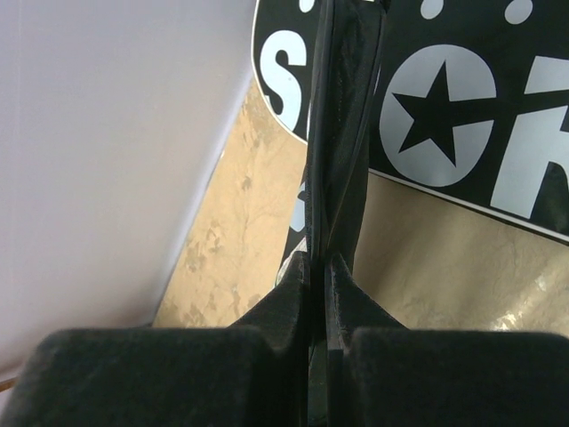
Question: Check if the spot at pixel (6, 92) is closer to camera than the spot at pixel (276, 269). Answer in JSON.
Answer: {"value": true}

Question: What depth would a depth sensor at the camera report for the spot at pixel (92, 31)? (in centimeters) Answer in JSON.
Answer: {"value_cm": 37.3}

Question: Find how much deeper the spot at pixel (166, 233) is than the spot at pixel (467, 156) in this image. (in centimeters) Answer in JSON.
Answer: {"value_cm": 38.3}

